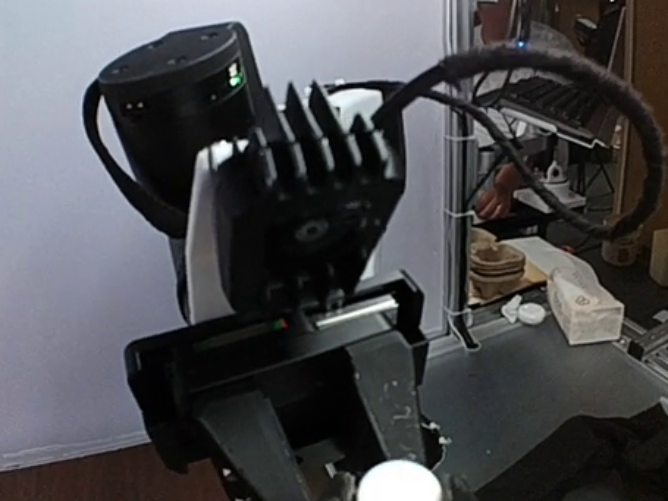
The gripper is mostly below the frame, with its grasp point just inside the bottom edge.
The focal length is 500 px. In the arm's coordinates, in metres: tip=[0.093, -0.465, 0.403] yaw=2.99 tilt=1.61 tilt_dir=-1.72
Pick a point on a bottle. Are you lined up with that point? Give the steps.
Bottle: pixel (398, 495)
Spot straight below the gripper: (398, 496)
Error right in the image: about 0.001 m
Error up in the image: about -0.009 m
Image right, in the arm's axes = (cos(yaw), sin(yaw)) = (cos(2.99), sin(2.99)) = (-0.989, 0.151)
Image up, in the arm's axes = (-sin(yaw), cos(yaw)) = (-0.151, -0.989)
Move = error right * image right + error up * image up = 0.001 * (-0.989, 0.151) + (-0.009) * (-0.151, -0.989) = (0.000, 0.009) m
Target = tip + move = (0.093, -0.465) + (0.000, 0.009) = (0.093, -0.456) m
Length of the move = sqrt(0.000^2 + 0.009^2) = 0.009 m
Lined up (within 0.02 m)? 0.009 < 0.02, so yes
